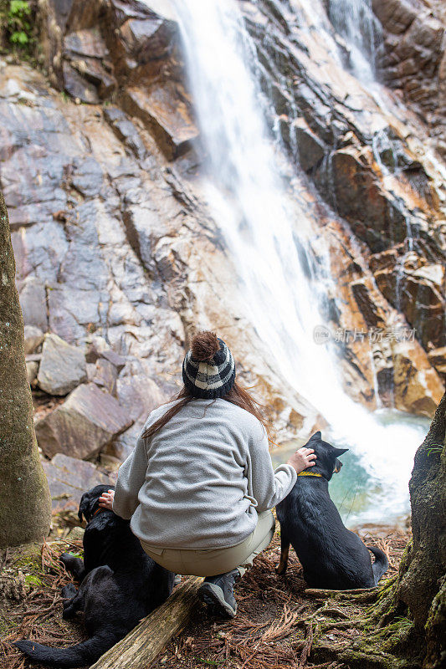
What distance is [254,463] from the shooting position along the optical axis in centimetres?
220

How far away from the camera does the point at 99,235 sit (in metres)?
8.06

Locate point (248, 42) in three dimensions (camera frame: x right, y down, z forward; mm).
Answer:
(638, -7430, 11383)

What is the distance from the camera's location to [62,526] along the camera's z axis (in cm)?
356

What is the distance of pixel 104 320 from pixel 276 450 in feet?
10.8

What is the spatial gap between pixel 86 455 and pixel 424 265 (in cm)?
813

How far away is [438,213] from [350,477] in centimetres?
696

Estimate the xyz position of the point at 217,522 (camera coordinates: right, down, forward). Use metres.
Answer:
(-0.03, 0.84, 2.00)

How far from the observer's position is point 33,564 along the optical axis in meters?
2.76

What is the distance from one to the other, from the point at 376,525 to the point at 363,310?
19.3 feet

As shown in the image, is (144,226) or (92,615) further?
(144,226)

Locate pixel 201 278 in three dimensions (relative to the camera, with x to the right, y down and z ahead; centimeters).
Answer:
(-39, -103, 813)

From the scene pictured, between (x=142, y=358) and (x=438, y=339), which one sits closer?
(x=142, y=358)

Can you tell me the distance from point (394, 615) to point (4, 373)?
2182mm

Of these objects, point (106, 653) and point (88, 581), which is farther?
point (88, 581)

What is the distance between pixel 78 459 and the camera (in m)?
4.81

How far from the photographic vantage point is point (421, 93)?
13.1 metres

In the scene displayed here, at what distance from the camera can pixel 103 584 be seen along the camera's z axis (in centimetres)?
226

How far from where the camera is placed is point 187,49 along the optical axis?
10578mm

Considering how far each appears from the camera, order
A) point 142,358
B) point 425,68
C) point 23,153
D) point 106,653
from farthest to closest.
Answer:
1. point 425,68
2. point 23,153
3. point 142,358
4. point 106,653

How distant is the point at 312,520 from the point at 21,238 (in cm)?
655

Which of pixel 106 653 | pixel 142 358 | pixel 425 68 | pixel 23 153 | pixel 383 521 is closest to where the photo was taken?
pixel 106 653

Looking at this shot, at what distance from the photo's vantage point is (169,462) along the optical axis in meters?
2.06
